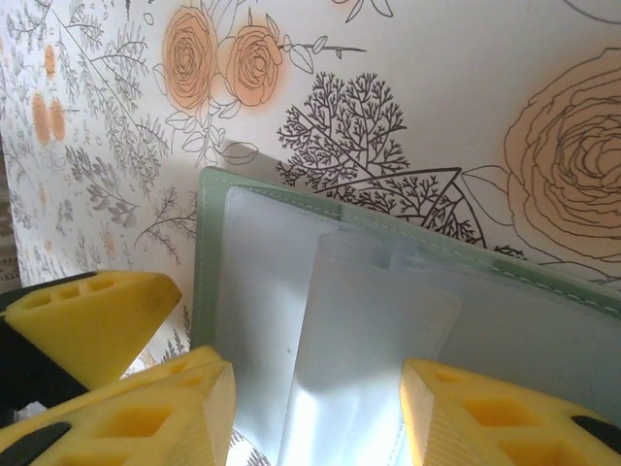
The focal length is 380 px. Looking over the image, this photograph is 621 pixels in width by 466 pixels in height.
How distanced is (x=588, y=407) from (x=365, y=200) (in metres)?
0.07

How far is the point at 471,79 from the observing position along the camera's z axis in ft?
0.28

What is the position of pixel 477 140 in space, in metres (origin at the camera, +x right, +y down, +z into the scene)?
(0.037, -0.021, 0.085)

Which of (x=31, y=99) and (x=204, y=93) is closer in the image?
(x=204, y=93)

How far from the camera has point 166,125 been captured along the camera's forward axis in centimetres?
17.2

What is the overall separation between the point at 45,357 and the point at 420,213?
0.16 metres

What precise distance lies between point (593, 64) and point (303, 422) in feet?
0.40

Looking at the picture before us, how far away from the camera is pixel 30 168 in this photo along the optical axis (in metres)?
0.34

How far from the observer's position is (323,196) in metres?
0.12

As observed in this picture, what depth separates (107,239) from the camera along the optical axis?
0.24 metres

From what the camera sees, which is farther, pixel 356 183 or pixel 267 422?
pixel 267 422

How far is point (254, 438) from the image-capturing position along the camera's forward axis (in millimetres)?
162

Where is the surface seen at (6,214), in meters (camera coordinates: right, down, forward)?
(-0.393, -0.024, 0.479)

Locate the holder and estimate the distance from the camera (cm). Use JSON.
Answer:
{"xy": [209, 252], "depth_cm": 15.9}

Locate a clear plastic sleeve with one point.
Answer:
(359, 330)

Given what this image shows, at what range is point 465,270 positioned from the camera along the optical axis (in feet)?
0.29

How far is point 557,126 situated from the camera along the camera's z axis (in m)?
0.07

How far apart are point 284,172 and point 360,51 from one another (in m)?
0.04

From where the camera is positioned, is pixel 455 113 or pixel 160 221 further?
pixel 160 221
